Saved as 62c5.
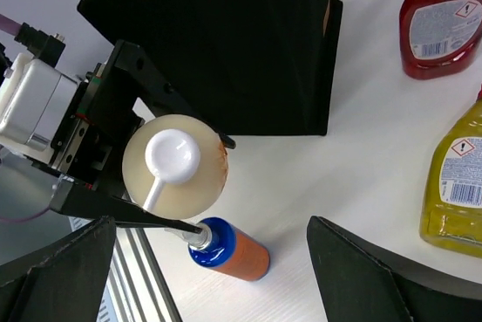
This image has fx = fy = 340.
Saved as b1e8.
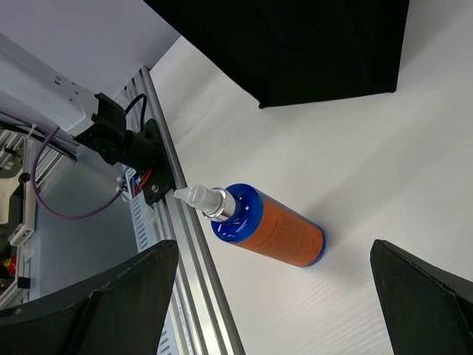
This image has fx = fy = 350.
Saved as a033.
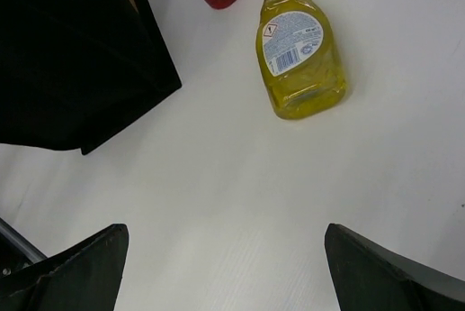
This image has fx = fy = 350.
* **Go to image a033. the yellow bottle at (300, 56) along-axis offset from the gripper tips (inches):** 11.1
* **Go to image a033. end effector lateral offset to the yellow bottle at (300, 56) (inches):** right by 3.3
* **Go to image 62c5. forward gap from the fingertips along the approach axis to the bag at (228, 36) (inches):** 10.3
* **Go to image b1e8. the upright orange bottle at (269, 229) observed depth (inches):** 12.2
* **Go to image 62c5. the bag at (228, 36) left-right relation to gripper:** right
